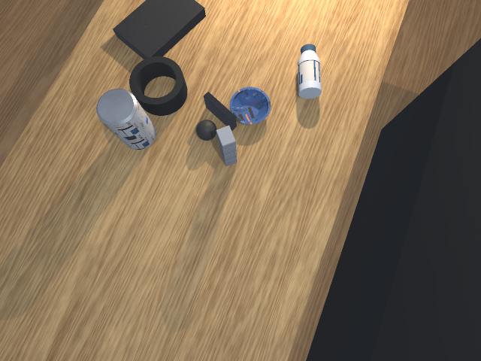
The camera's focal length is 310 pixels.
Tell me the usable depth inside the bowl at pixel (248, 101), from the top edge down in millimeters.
~19 mm.
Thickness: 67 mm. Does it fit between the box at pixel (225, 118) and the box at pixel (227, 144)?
No.
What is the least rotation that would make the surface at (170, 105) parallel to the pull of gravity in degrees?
~0 deg.
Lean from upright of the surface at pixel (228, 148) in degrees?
~1 deg.
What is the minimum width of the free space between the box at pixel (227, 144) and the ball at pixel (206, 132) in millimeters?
~28 mm.
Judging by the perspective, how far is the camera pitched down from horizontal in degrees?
~76 deg.
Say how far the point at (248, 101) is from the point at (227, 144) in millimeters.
~176 mm.
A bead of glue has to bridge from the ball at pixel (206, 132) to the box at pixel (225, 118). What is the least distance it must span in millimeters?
~18 mm.
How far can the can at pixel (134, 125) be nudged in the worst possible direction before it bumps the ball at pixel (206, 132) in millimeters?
~82 mm.
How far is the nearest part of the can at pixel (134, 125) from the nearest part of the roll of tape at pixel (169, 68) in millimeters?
~15 mm.
